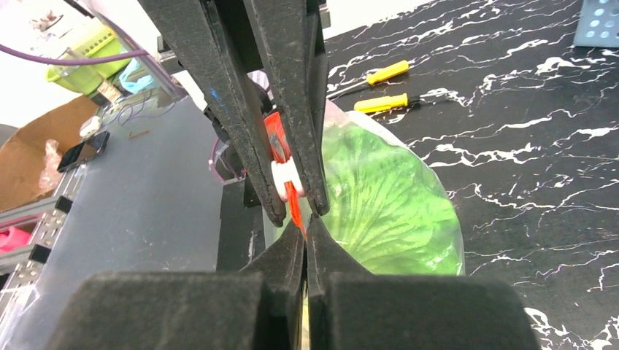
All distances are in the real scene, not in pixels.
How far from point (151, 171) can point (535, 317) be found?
637mm

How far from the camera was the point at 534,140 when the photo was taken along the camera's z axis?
38.3 centimetres

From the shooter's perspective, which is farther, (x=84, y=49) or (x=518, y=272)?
(x=84, y=49)

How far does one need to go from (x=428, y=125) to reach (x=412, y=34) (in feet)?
0.736

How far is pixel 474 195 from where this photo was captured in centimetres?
37.2

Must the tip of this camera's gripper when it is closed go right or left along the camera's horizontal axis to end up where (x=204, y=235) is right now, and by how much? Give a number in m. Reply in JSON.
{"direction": "left", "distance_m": 0.160}

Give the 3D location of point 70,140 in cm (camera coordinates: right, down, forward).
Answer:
(-87.0, -13.8, 113.7)

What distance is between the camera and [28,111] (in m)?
1.169

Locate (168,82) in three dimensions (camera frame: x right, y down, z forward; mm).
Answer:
(-326, -221, 723)

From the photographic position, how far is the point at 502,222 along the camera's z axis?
1.131 feet

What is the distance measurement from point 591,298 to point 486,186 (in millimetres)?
141

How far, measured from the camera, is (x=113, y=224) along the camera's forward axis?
576 mm

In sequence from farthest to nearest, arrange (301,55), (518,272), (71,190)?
(71,190)
(518,272)
(301,55)

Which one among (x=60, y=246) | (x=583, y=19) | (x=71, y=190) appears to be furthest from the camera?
(x=71, y=190)

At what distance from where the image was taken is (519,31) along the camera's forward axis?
1.599 ft

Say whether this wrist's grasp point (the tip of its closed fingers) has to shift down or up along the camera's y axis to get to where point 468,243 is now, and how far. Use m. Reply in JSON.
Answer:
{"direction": "down", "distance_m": 0.053}

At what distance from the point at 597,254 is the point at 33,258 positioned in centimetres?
84.3

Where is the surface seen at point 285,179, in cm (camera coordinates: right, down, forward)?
(-0.8, 0.0, 10.9)

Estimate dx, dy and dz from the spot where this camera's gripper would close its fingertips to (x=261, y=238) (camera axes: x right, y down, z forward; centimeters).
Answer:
(-6.6, 6.5, 29.7)

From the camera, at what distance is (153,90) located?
80.8cm

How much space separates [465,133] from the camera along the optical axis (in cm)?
42.3

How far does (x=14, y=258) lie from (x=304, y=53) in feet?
2.540

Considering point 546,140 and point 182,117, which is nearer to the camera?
point 546,140

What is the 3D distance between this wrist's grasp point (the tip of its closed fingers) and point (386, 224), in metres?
0.048

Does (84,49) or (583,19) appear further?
(84,49)

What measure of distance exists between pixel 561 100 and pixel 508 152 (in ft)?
0.338

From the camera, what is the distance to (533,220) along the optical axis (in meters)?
0.335
